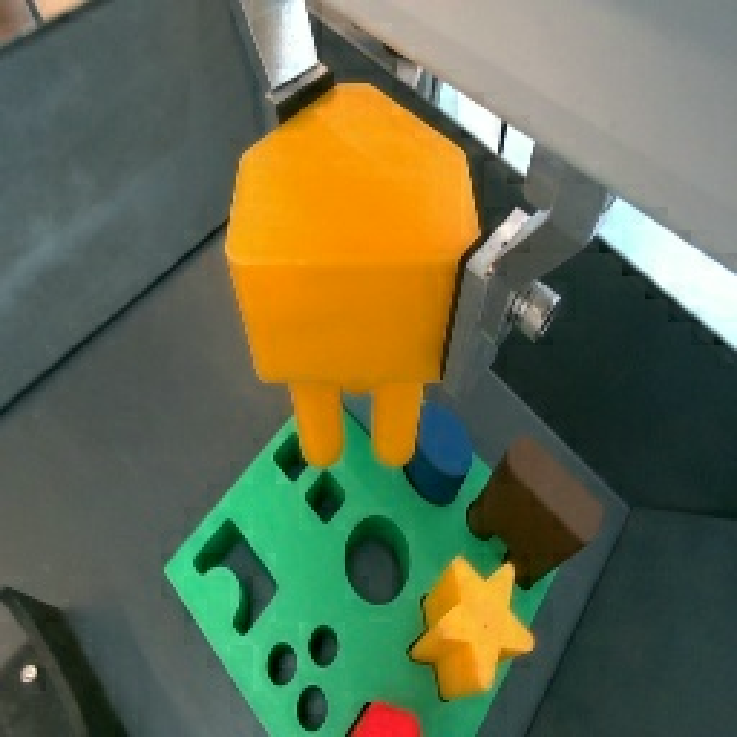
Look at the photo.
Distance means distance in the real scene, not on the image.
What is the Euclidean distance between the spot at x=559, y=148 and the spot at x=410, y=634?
Roughly 318 millimeters.

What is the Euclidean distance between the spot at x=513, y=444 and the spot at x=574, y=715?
Roughly 181 millimeters.

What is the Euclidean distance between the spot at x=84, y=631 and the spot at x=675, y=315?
Roughly 507 millimeters.

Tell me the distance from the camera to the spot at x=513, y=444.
Roughly 291 millimeters.

